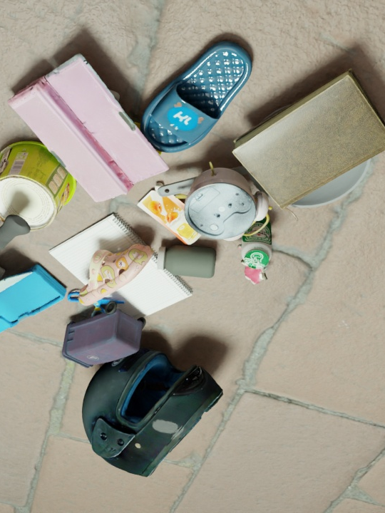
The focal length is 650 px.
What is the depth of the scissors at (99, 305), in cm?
136.7
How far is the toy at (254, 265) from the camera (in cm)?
124.0
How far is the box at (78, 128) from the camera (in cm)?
105.5
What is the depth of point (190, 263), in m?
1.210
